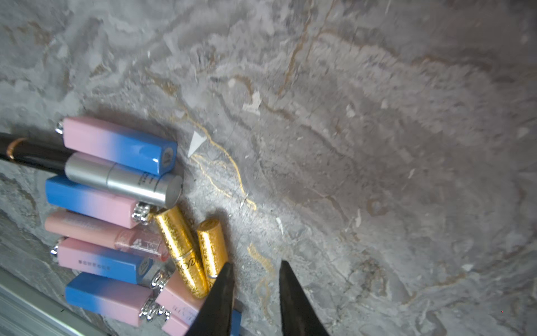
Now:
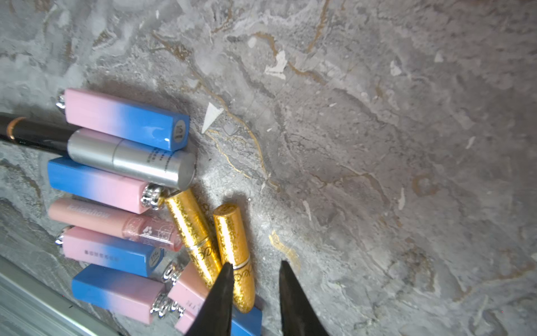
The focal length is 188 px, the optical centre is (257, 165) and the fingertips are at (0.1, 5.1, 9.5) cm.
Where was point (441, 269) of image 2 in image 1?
[392, 277]
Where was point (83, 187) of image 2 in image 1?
[78, 203]
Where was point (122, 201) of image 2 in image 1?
[114, 216]
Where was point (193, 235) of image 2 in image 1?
[179, 247]
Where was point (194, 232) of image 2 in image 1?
[180, 245]
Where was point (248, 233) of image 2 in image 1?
[229, 245]
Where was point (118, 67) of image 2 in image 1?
[112, 96]
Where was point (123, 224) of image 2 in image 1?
[115, 236]
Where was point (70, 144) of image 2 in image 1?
[67, 166]
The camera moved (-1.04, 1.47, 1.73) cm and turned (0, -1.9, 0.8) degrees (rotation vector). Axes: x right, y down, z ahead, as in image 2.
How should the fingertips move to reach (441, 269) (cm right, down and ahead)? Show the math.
In image 1: (392, 277)
Lens distortion: small
With the camera's turn undone = (392, 277) rotated by (0, 1.9, -0.8) degrees = (403, 278)
Parallax in x = 403 - 441 = -38 px
Pixels from centre = 403 - 257 = 146 px
Depth = (focal length * move right - pixels from centre * move ahead) / parallax = (188 * (-1.04) - 146 * 1.73) / (-38) = (-195.52 - 252.58) / (-38) = -448.1 / (-38) = 11.8 cm
Right of the camera ~ 11.6 cm
Down from the camera ~ 6.1 cm
Offset = (right, down, depth) - fingertips = (11.6, 6.1, 11.8) - (0.1, 5.1, 9.5) = (11.5, 1.0, 2.3) cm
If I closed now, would that point be between the fingertips? no
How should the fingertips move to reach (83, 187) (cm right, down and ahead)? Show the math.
In image 1: (78, 203)
Lens distortion: small
With the camera's turn undone = (78, 203) rotated by (0, 1.9, -0.8) degrees = (90, 204)
Parallax in y = 204 - 187 = 17 px
Pixels from centre = 204 - 165 = 39 px
Depth = (focal length * move down - pixels from centre * move ahead) / parallax = (188 * 1.47 - 39 * 1.73) / 17 = (276.36 - 67.47) / 17 = 208.89 / 17 = 12.3 cm
Right of the camera = (x - centre x) * depth / focal length = (83 - 257) * 12.3 / 188 = -11.4 cm
Down from the camera = (y - centre y) * depth / focal length = (187 - 165) * 12.3 / 188 = 1.4 cm
Offset = (right, down, depth) - fingertips = (-11.4, 1.4, 12.3) - (0.1, 5.1, 9.5) = (-11.5, -3.7, 2.8) cm
If I closed now, would that point be between the fingertips? no
